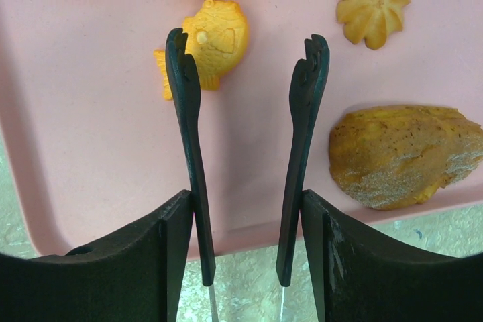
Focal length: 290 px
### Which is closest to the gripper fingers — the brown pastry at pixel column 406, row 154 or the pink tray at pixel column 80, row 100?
The brown pastry.

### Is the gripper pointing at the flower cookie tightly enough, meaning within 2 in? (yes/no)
No.

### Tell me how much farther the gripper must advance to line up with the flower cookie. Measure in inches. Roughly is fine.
About 4 in.

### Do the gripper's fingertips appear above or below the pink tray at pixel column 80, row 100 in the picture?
Below.

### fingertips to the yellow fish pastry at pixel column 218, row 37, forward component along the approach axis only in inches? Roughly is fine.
About 3 in.

